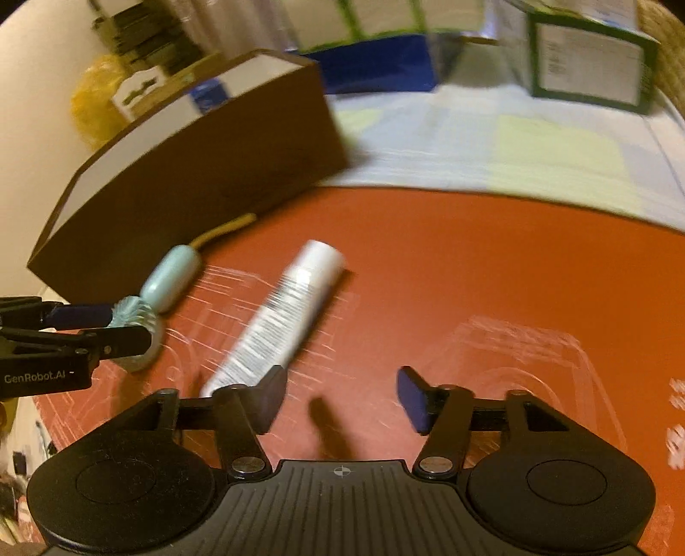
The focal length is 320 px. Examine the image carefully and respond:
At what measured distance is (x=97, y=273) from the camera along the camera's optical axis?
0.255m

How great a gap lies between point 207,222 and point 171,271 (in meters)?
0.058

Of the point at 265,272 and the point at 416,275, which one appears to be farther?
the point at 265,272

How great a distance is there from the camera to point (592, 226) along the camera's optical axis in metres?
0.191

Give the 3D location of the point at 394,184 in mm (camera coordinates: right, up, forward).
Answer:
(47, 99, 270)

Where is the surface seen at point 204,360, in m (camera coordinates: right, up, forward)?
(-0.106, -0.050, 0.229)

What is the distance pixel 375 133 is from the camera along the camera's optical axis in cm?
32.6

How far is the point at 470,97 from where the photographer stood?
32.5 centimetres

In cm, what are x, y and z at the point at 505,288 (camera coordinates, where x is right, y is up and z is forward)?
(10.7, 0.5, 19.1)

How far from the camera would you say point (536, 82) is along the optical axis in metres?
0.278

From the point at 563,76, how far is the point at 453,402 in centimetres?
42.1

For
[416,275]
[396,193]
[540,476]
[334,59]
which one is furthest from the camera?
[334,59]

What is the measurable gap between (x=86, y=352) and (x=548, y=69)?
512 millimetres

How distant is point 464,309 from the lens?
0.633 feet

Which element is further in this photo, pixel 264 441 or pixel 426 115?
pixel 426 115

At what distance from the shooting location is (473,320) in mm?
187

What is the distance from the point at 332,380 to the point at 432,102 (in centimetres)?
34.6

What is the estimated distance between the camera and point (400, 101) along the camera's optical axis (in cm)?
35.5

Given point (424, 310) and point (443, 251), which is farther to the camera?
point (443, 251)

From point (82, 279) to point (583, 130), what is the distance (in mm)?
563

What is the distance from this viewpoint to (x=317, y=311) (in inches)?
8.39

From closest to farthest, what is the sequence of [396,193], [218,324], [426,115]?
[218,324], [396,193], [426,115]

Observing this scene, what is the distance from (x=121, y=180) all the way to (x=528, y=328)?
0.323 meters
